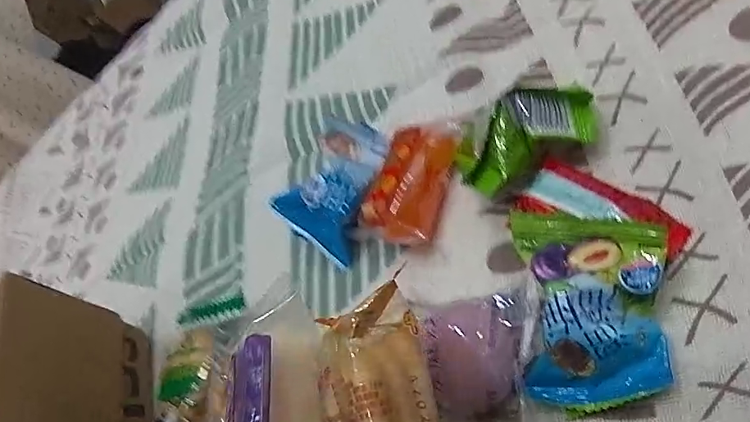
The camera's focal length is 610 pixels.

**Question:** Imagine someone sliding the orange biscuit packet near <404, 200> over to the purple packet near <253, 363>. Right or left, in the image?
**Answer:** left

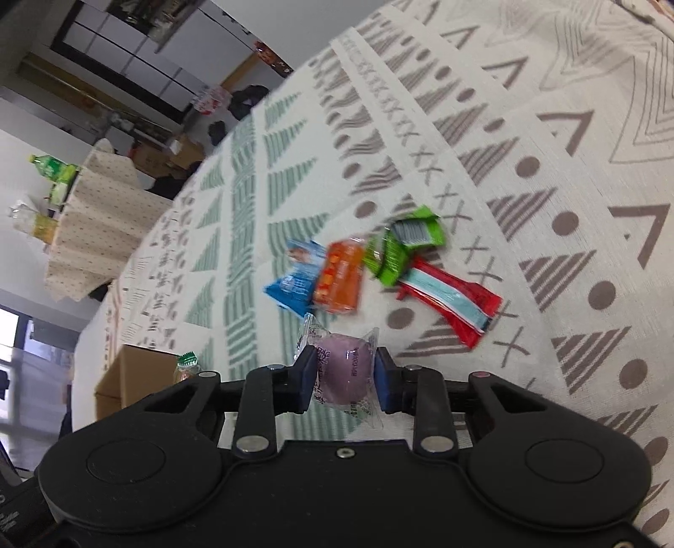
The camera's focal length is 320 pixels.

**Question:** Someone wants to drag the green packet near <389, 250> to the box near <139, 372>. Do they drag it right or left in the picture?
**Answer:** left

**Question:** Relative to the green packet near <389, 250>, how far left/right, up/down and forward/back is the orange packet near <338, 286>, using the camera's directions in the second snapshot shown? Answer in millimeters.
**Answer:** left 32 / down 23 / forward 24

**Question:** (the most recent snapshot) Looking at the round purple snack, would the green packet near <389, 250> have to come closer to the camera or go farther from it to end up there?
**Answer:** closer

